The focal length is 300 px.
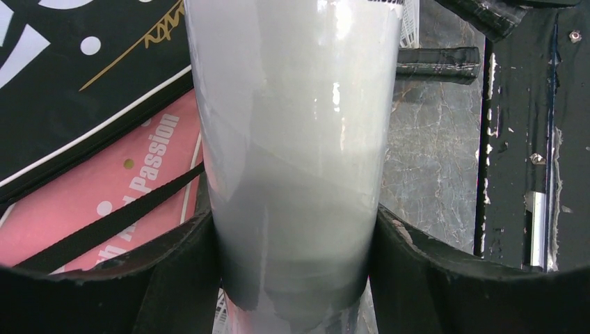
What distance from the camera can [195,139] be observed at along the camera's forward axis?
24.6 centimetres

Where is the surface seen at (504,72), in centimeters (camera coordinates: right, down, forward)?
(20.2, -9.4, 29.3)

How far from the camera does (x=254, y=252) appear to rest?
0.279 ft

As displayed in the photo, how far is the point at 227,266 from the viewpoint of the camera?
0.236ft

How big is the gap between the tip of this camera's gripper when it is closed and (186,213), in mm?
127

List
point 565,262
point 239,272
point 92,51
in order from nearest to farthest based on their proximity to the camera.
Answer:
point 239,272 → point 92,51 → point 565,262

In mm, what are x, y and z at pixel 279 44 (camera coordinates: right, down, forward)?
(-5, -28, 69)

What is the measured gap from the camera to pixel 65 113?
8.98 inches

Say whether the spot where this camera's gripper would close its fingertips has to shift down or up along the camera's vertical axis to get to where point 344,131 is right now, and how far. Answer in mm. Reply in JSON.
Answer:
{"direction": "up", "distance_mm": 28}

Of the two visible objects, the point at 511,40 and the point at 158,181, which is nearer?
the point at 158,181

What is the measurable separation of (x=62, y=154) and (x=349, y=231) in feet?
0.758

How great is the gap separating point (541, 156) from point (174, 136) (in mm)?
338

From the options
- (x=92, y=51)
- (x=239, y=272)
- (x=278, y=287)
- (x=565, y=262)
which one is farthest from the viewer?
(x=565, y=262)

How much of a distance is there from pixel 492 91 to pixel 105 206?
36.2cm

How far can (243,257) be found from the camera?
0.262 ft

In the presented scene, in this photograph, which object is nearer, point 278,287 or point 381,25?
point 381,25

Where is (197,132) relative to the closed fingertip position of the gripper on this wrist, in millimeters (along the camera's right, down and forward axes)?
(-82, -48, 98)

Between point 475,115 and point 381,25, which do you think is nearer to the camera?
point 381,25

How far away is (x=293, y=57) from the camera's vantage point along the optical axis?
70 mm

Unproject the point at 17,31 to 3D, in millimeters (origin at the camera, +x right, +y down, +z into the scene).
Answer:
(-225, -109, 239)

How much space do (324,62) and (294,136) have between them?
0.019 metres

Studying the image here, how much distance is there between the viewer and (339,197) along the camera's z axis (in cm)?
8.6

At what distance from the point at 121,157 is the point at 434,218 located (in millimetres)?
280

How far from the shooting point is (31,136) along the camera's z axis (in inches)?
8.82

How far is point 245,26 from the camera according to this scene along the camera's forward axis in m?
0.069

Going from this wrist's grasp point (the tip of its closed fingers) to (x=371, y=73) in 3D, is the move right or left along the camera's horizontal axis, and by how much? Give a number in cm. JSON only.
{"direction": "right", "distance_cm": 2.1}

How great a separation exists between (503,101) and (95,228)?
377mm
